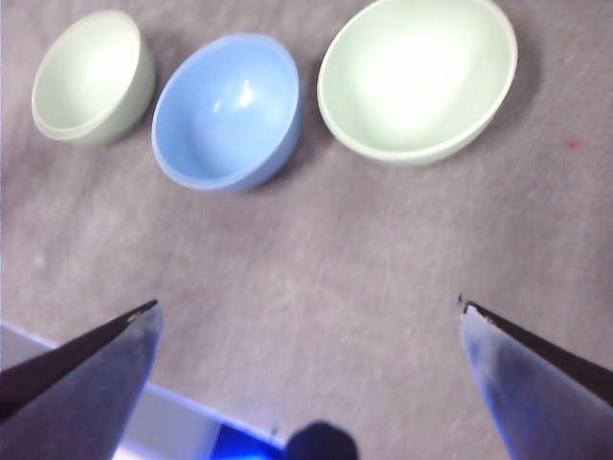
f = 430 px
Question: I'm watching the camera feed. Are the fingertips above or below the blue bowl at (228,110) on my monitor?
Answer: below

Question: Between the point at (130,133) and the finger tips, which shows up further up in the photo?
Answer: the point at (130,133)

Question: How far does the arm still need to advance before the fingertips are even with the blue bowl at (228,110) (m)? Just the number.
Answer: 0.321

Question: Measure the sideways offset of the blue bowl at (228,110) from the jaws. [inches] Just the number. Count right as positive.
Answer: -3.3

